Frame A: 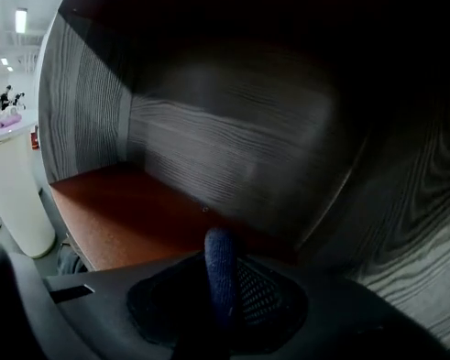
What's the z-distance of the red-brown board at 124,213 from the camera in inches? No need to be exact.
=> 5
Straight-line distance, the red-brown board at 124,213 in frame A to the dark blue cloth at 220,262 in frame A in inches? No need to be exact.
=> 4
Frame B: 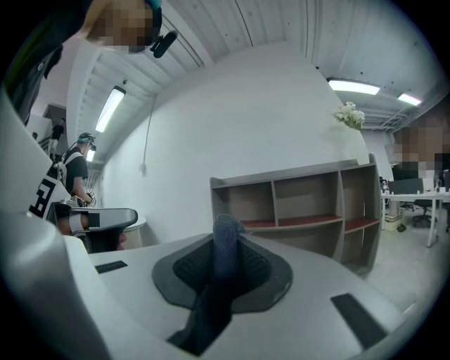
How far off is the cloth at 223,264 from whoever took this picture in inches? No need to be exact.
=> 3
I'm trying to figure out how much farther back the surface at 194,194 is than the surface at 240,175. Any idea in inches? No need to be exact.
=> 4
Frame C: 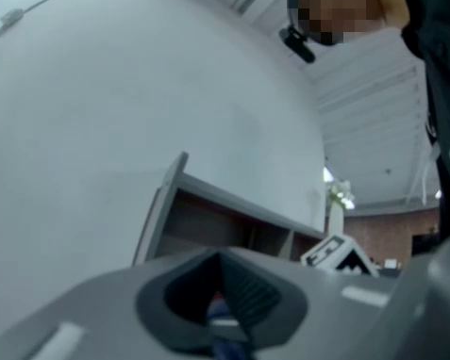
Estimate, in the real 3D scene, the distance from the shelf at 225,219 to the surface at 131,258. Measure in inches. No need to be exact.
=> 10
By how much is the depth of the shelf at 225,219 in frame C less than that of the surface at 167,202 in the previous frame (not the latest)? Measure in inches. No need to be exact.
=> 18
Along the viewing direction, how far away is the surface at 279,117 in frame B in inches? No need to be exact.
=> 22
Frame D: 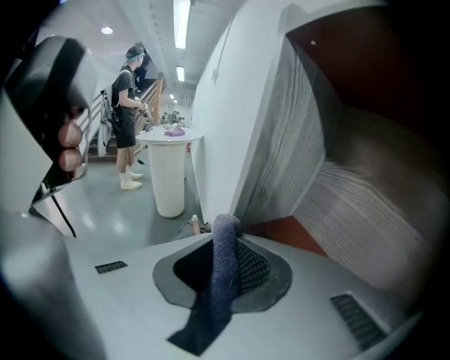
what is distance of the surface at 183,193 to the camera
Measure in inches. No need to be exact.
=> 37
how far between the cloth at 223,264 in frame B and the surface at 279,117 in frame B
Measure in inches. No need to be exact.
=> 30
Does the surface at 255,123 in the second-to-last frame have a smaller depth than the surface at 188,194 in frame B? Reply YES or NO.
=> YES
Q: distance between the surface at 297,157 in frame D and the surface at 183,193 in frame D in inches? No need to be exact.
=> 38
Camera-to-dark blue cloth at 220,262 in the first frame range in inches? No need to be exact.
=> 3
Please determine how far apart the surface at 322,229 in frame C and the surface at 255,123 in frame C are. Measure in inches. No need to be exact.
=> 29
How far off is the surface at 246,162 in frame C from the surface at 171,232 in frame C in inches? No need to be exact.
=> 12
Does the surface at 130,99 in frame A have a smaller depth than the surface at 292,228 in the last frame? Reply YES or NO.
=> NO
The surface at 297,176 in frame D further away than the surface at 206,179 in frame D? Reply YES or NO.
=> NO
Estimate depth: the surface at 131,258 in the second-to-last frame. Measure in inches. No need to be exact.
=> 9
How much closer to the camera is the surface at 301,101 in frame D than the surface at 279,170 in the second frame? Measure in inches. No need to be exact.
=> 18
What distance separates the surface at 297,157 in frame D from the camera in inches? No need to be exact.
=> 4
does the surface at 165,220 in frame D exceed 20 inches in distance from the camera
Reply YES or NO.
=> YES
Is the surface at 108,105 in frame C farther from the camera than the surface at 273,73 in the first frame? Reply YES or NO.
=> YES
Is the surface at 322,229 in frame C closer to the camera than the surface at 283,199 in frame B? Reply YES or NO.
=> NO
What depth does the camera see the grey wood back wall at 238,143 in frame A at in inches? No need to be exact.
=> 5
